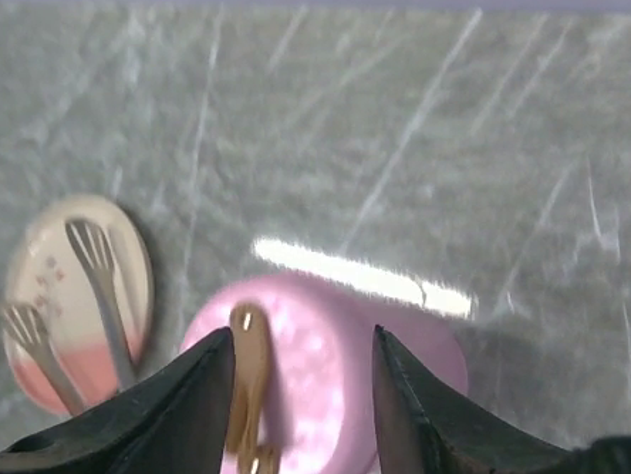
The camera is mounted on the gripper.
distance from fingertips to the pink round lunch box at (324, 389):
3 inches
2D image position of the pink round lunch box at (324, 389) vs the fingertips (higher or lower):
lower
